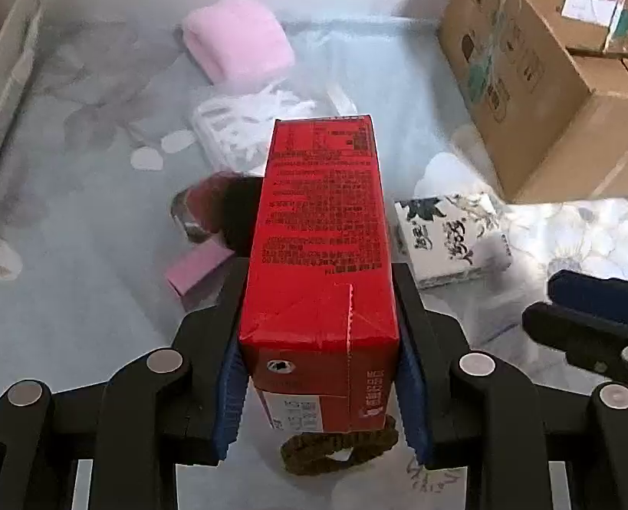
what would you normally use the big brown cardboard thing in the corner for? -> packing, shipping or storing things
please estimate depth for the pink towel at column 238, row 47
Use meters. -> approx. 0.268 m
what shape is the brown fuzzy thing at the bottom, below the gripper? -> it's a ring with an open middle.
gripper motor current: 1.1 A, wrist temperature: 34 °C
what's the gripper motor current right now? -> 1.1 A
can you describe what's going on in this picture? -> a black gripper with blue pads is holding a red carton over a pale, flower-patterned cloth. around it are a folded pink cloth, a small white pack with dark markings, a brown ring and some other small items. a cardboard box sits in the top right corner.
Who's farther from the camera here, the red drink carton at column 319, row 255 or the pink block at column 196, row 274? -> the pink block
Which is closer: the surface at column 49, row 369, the surface at column 284, row 15? -> the surface at column 49, row 369
